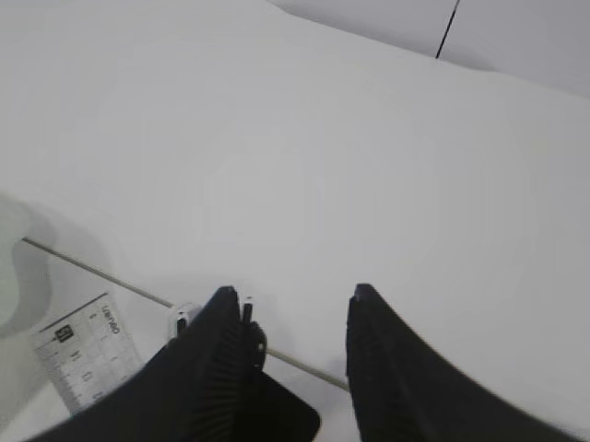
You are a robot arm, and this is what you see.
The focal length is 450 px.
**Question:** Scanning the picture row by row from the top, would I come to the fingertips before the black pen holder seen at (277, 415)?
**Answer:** yes

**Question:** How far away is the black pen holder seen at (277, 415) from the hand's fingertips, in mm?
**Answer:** 97 mm

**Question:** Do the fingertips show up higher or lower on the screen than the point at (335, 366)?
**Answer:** higher

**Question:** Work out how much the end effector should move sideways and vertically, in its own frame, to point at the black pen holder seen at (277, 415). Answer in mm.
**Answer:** left by 6 mm; down by 89 mm

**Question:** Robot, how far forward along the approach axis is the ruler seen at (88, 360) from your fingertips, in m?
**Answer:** 0.031 m

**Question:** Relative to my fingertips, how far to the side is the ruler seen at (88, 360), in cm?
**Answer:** left by 7.5 cm

